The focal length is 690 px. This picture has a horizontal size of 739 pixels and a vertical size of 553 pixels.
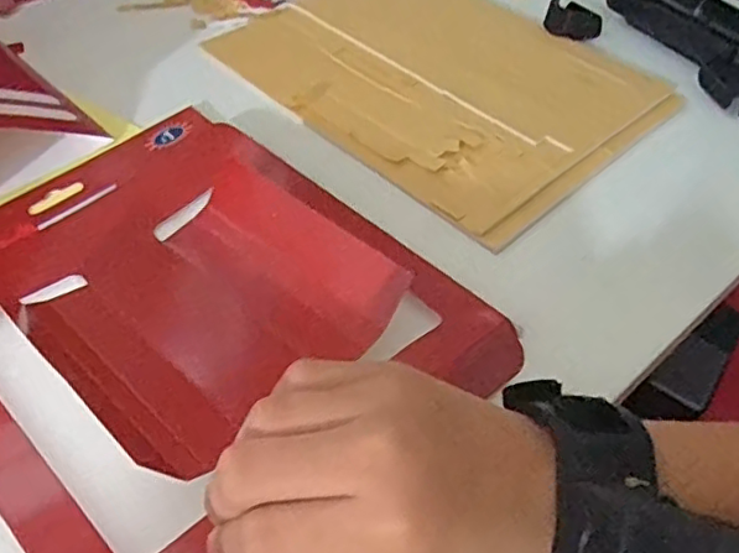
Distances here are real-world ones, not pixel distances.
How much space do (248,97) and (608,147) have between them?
8.56 inches

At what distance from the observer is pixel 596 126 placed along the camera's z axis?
1.338 ft

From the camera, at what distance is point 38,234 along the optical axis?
35.0 centimetres

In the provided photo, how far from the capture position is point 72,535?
23.3 centimetres

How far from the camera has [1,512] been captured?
237 millimetres

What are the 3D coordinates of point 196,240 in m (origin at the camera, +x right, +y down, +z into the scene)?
(-0.084, -0.018, 0.338)

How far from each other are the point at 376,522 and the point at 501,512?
0.04 metres

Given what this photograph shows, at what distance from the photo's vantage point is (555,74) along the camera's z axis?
440 millimetres

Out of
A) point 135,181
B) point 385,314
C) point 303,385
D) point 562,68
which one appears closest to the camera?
point 303,385

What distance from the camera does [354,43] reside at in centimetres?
46.0

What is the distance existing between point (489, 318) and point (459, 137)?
0.13 m

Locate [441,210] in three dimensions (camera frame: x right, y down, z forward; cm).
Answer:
(3.7, -3.4, 35.8)

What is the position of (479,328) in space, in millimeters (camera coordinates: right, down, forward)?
(49, 23, 308)

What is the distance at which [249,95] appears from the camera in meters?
0.42

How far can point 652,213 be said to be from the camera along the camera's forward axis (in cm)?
36.3

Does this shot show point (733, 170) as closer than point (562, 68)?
Yes

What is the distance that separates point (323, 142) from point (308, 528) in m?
0.26

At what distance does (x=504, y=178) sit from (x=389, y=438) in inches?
8.70

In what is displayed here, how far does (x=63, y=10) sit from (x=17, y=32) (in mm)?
39

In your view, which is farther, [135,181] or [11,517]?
[135,181]

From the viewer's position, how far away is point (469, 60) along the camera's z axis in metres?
0.44

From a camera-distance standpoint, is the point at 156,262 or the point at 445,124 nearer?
the point at 156,262

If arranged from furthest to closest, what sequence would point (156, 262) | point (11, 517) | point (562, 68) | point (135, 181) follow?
point (562, 68), point (135, 181), point (156, 262), point (11, 517)
